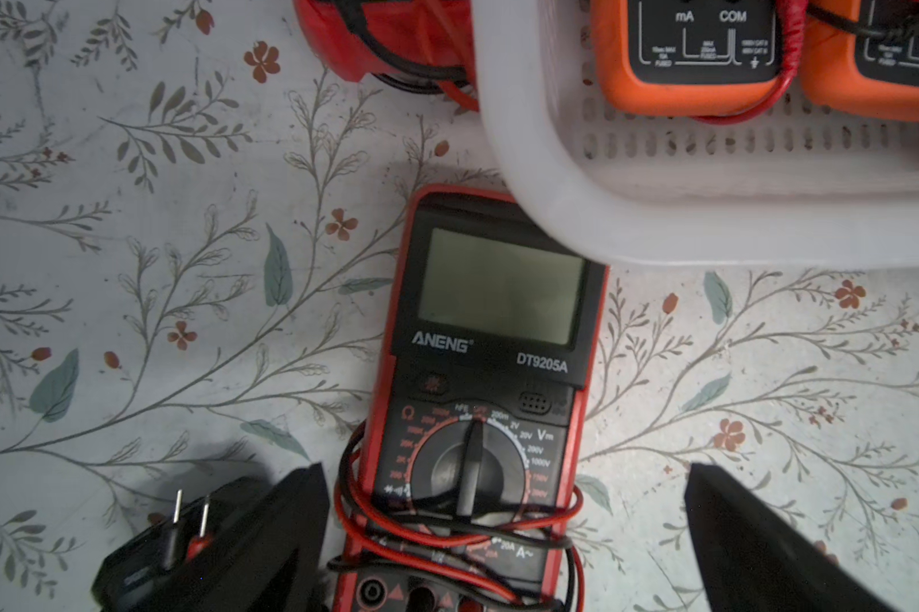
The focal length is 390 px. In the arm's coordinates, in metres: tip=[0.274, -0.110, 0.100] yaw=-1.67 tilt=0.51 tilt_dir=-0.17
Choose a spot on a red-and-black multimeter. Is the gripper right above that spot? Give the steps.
Red-and-black multimeter: pixel (469, 450)
Going straight down, the gripper lands at: (495, 411)
Gap right in the picture ≈ -0.011 m
Gap up in the picture ≈ -0.013 m
Picture right, in the arm's axes = (cos(yaw), sin(yaw)) = (cos(-1.67), sin(-1.67)) = (-0.099, -0.995)
Picture up, in the arm's axes = (-sin(yaw), cos(yaw)) = (0.995, -0.099)
Move = gap right · picture right + gap up · picture up = -0.011 · (-0.099, -0.995) + (-0.013) · (0.995, -0.099) = (-0.012, 0.012) m
Goal = tip + move = (0.274, -0.110) + (-0.012, 0.012) = (0.262, -0.098) m
Distance to move = √((-0.012)² + 0.012²) = 0.017 m
Lined up (within 0.02 m)? 0.017 < 0.02, so yes
